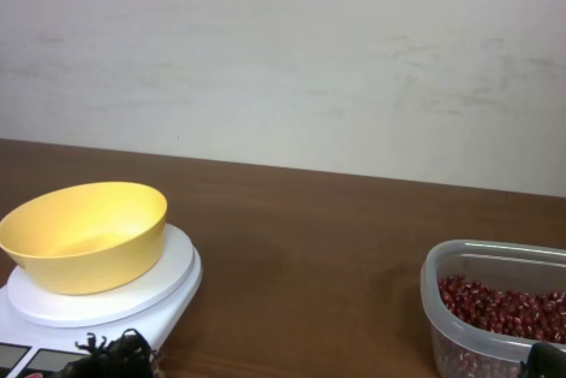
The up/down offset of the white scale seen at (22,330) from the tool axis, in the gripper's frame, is 12.5 centimetres down.
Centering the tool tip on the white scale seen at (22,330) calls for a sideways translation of 23.7 centimetres to the left.
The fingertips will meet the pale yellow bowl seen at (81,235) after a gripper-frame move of 24.3 centimetres to the left, 9.4 centimetres down and 24.6 centimetres forward.
